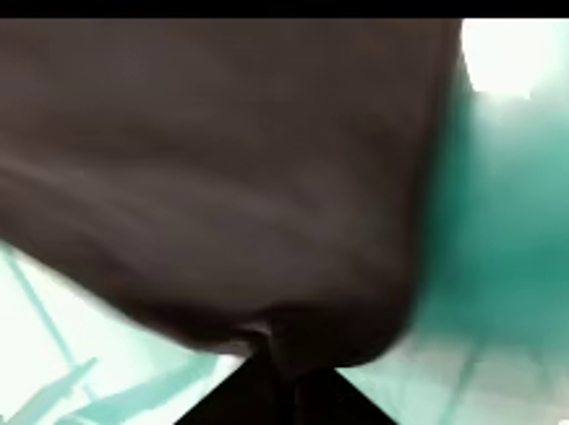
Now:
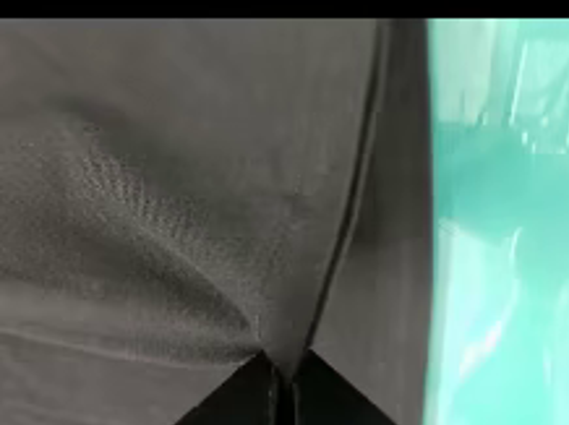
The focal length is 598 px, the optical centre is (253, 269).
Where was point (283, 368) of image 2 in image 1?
on the gripper
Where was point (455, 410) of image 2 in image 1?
out of view
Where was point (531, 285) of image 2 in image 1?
out of view
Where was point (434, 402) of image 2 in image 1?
out of view
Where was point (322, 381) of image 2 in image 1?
on the gripper
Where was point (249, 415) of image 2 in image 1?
on the gripper
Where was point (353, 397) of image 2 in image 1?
on the gripper
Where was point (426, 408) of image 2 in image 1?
out of view
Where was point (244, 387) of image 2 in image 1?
on the gripper
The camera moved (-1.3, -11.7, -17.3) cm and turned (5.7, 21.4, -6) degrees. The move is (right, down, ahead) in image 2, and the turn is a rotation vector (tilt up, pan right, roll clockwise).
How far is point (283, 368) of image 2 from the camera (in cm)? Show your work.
Match in image 1: it moves with the camera, so can't triangulate
Depth by eye ~ 14.7 cm
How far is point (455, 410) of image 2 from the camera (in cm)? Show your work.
Match in image 1: out of view, so can't triangulate
Depth by eye ~ 23.5 cm
